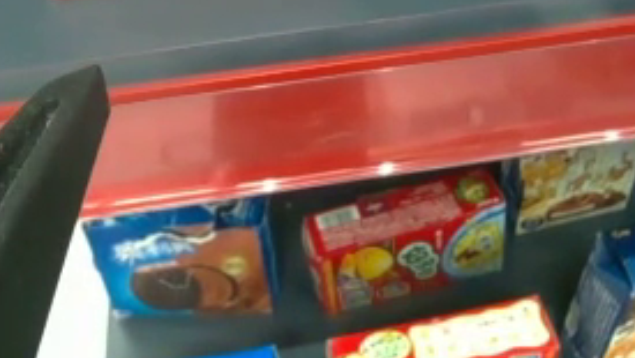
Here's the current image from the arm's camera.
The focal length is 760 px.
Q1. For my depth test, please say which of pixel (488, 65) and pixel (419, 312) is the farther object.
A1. pixel (419, 312)

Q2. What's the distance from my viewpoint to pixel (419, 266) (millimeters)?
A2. 530

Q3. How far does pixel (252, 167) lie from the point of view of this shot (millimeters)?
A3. 219

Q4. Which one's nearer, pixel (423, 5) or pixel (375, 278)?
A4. pixel (423, 5)

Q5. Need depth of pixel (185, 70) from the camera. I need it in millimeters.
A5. 211

